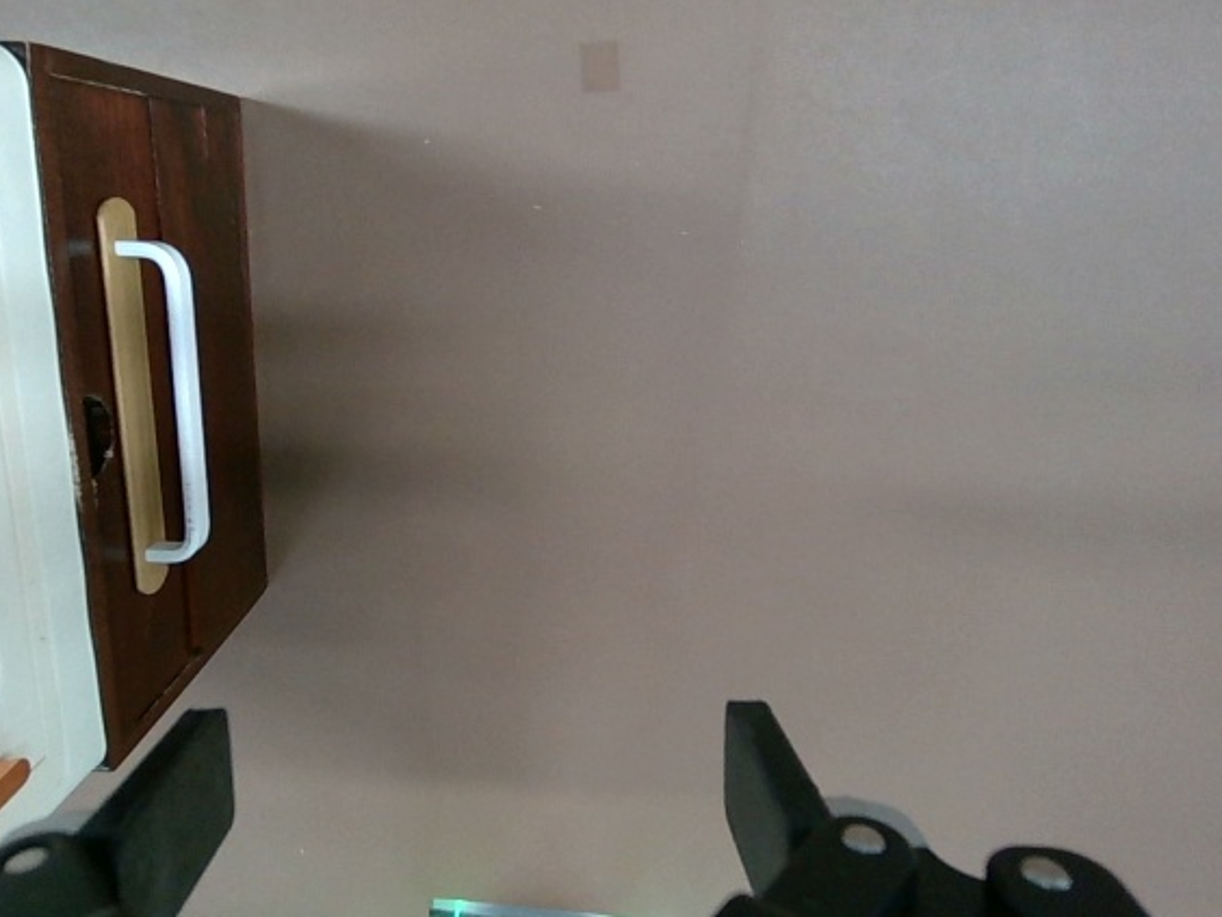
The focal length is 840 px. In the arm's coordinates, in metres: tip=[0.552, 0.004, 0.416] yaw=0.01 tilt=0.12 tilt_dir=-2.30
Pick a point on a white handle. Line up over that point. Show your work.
White handle: pixel (161, 254)
Going straight down, the gripper lands at: (560, 333)
Error right in the picture ~ -0.188 m
Error up in the picture ~ 0.064 m
Picture right, in the arm's axes = (cos(yaw), sin(yaw)) = (cos(0.01), sin(0.01)) = (1.000, 0.010)
Picture up, in the arm's axes = (-sin(yaw), cos(yaw)) = (-0.010, 1.000)
Move = error right * picture right + error up * picture up = -0.188 * (1.000, 0.010) + 0.064 * (-0.010, 1.000) = (-0.189, 0.062) m
Target = tip + move = (0.552, 0.004) + (-0.189, 0.062) = (0.363, 0.066) m
Length of the move = sqrt((-0.189)**2 + 0.062**2) = 0.199 m
Lined up before the move (within 0.02 m)? 0.199 >= 0.02, so no
